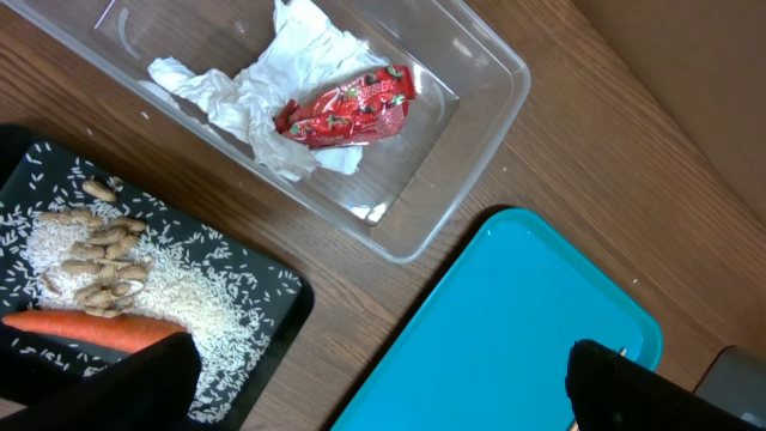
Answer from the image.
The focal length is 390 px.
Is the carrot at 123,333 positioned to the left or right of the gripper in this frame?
Left
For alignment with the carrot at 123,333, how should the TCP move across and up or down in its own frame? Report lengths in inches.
Left by 8.6in; down by 6.1in
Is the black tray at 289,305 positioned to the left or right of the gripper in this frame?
Left
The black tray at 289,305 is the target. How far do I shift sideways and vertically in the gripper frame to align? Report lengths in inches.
Left by 3.6in; down by 6.6in
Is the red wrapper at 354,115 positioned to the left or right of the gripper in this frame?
Left
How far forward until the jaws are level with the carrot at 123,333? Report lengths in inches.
Approximately 6.8in
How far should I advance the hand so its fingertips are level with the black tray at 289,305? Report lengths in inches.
Approximately 8.8in
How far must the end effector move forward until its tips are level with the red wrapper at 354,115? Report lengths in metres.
Approximately 0.242m
